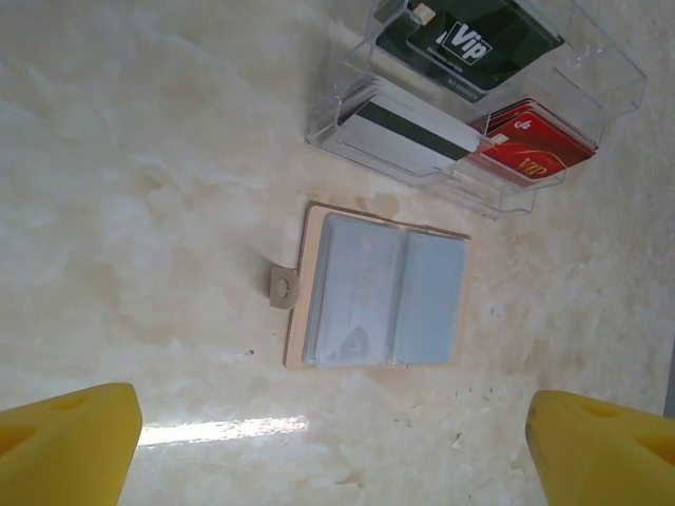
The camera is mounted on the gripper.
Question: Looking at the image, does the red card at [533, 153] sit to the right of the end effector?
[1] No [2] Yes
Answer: [2] Yes

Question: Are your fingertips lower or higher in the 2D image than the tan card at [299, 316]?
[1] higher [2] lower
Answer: [2] lower

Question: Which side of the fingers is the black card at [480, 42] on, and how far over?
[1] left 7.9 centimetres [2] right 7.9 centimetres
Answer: [2] right 7.9 centimetres

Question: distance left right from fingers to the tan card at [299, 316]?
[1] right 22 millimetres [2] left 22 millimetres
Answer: [2] left 22 millimetres

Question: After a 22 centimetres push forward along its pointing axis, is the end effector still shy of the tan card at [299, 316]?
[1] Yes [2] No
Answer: [2] No

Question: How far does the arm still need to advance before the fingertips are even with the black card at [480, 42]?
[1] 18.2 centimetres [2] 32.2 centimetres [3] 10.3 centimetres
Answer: [1] 18.2 centimetres

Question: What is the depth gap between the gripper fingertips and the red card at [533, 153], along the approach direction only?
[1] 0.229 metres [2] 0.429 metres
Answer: [1] 0.229 metres

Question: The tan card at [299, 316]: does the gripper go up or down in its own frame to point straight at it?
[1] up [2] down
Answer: [2] down

